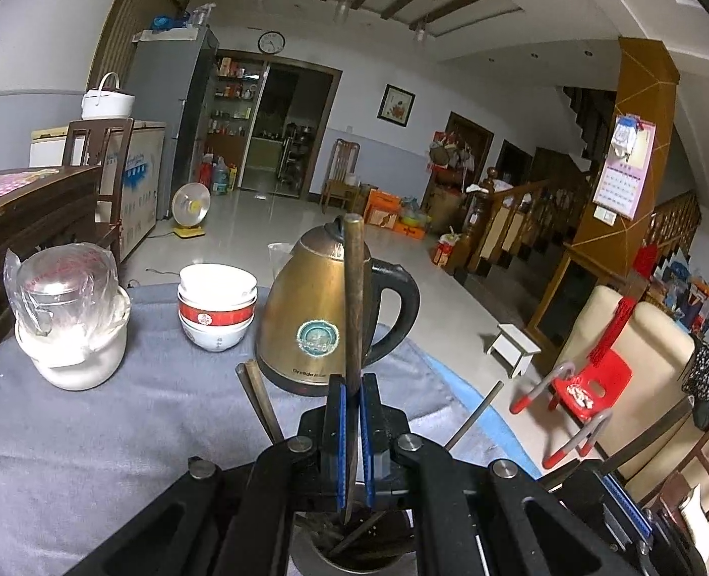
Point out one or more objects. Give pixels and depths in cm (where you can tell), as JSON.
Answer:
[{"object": "brass kettle", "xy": [315, 321], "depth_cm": 36.7}, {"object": "upright chopstick", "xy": [355, 300]}]

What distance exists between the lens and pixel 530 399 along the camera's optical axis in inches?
53.32

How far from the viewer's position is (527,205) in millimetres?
2933

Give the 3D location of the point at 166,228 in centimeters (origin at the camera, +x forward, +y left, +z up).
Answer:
(225.3, 158.6, 52.2)

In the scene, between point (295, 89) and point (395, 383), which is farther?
point (295, 89)

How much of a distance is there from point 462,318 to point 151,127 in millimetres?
2650

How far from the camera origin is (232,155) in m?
3.788

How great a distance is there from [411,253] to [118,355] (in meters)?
3.329

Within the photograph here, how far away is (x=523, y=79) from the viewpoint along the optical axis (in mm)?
3366

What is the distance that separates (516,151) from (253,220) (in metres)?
4.728

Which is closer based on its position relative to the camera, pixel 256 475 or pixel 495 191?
pixel 256 475

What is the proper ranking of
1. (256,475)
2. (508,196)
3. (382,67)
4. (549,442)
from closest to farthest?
1. (256,475)
2. (549,442)
3. (508,196)
4. (382,67)

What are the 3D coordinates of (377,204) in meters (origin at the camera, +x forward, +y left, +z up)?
(4.163, -0.325, 1.157)

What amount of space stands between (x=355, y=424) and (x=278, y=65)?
4787 mm

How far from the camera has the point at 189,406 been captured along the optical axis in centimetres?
32.8

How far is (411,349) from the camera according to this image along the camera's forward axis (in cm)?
59.0

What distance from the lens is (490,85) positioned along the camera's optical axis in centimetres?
402.2

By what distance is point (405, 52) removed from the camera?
359.9 centimetres
